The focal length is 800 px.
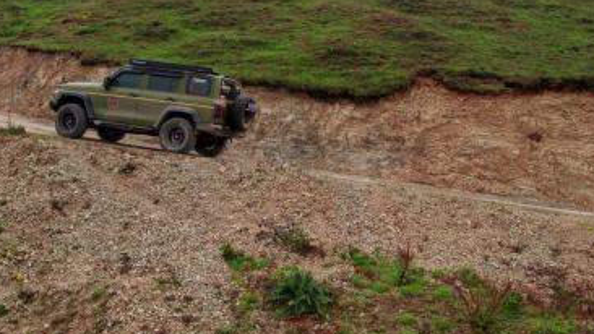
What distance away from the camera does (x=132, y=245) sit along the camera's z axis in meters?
14.6

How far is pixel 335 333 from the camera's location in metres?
11.7

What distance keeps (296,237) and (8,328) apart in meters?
5.13

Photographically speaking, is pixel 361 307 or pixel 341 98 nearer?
pixel 361 307

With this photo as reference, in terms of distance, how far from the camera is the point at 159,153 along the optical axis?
19296 mm

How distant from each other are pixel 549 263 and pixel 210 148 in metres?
9.32

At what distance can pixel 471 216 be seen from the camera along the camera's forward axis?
1700cm

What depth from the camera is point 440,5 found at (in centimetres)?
3926

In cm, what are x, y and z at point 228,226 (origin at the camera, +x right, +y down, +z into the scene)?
(-131, 112, 1521)

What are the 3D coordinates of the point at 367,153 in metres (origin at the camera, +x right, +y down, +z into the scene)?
(2.30, -0.45, 26.16)

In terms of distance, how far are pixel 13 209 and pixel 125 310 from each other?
4830 millimetres

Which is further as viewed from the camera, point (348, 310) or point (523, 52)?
point (523, 52)

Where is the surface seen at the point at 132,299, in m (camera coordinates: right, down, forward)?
(-2.66, 2.13, 12.93)

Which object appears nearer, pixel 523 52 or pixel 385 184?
pixel 385 184

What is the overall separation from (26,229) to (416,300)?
7.77 meters

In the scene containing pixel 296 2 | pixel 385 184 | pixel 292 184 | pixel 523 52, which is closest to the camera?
pixel 292 184

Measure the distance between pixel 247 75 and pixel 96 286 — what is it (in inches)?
675

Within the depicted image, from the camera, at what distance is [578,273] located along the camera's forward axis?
14.3m

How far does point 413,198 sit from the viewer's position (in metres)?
17.9

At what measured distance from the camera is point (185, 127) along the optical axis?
19.7 meters

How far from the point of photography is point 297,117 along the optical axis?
27.9 metres

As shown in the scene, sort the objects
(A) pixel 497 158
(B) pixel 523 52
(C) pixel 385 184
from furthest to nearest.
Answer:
(B) pixel 523 52
(A) pixel 497 158
(C) pixel 385 184

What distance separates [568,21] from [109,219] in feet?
95.5
